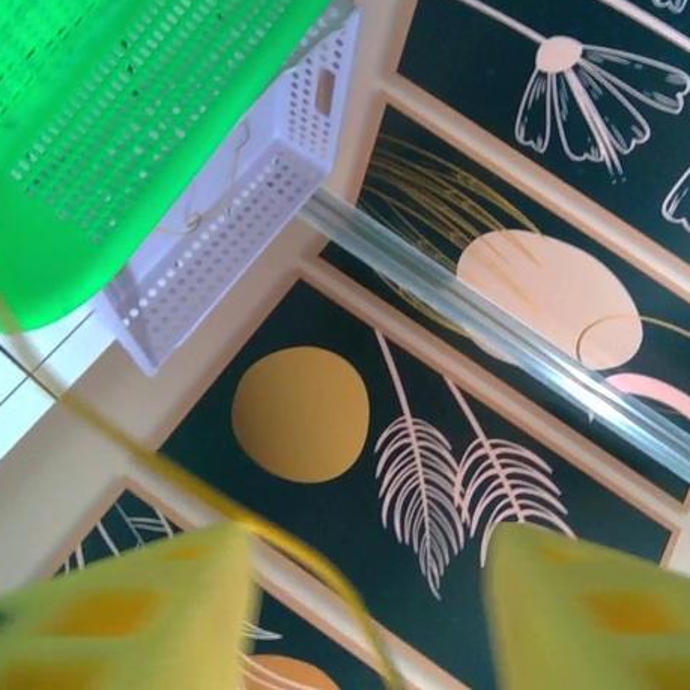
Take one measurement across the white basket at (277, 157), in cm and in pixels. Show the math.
Real span ~ 34.2 cm
Edges: (124, 345), (352, 61)
Span in pixels = sqrt((352 - 124)**2 + (345 - 61)**2) = 364 px
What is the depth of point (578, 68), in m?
0.498
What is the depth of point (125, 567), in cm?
7.5
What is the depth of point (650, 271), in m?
0.624
